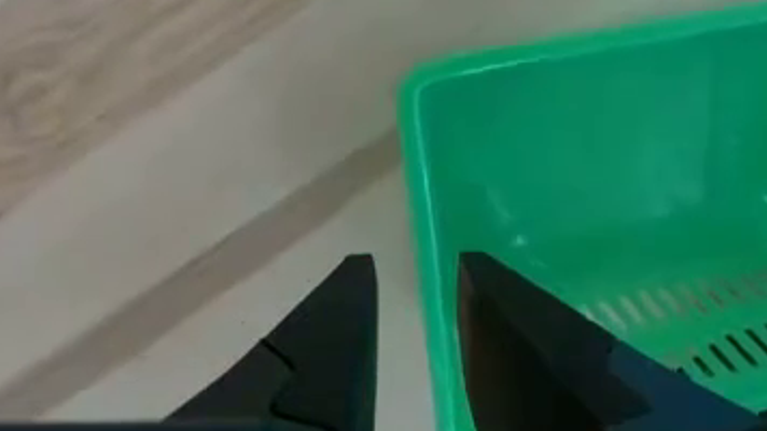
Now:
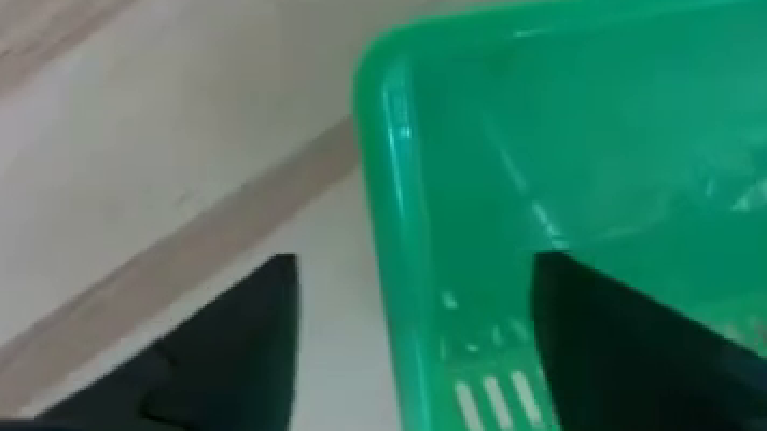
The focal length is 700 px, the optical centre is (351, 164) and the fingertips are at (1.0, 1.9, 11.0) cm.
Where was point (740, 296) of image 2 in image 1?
[675, 265]
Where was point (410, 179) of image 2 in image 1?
[438, 172]
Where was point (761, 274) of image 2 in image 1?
[697, 247]
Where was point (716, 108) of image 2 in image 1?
[654, 119]
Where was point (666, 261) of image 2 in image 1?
[626, 237]
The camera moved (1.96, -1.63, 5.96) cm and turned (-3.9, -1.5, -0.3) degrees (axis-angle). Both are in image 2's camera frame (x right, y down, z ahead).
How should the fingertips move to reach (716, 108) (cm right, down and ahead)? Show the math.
Same point in image 1: (654, 119)
Lens distortion: small
Without the rotation = (654, 119) rotated by (3.9, 1.5, 0.3) degrees = (679, 72)
Disparity in x = 679 - 716 = -37 px
Pixels from centre = 679 - 351 = 328 px
Depth = (focal length * move right - pixels from centre * move ahead) / disparity = (700 * 1.96 - 328 * 5.96) / (-37) = (1372 - 1954.88) / (-37) = -582.88 / (-37) = 15.8 cm
Right of the camera = (x - centre x) * depth / focal length = (716 - 351) * 15.8 / 700 = 8.2 cm
Down from the camera = (y - centre y) * depth / focal length = (108 - 164) * 15.8 / 700 = -1.3 cm
From the fingertips = (right, down, depth) - fingertips = (8.2, -1.3, 15.8) - (1.0, 1.9, 11.0) = (7.2, -3.2, 4.8) cm
Would closing now pinch that exact spot? no
